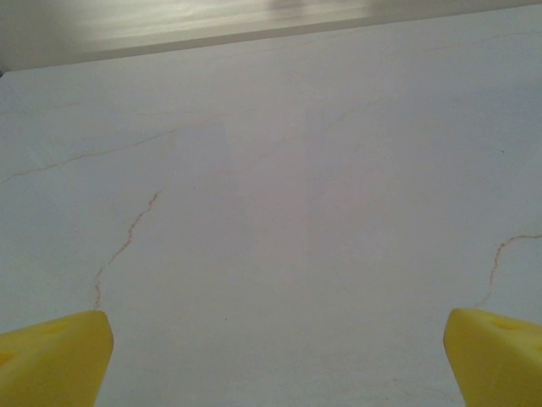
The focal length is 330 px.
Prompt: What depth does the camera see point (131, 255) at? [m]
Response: Roughly 0.197 metres

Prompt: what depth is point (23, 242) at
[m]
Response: Roughly 0.211 metres

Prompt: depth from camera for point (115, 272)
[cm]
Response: Roughly 19.0 centimetres

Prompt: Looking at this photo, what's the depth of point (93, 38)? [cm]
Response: Roughly 39.0 centimetres

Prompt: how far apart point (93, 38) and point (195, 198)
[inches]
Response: Roughly 11.8 inches

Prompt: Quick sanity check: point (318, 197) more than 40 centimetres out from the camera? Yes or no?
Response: No

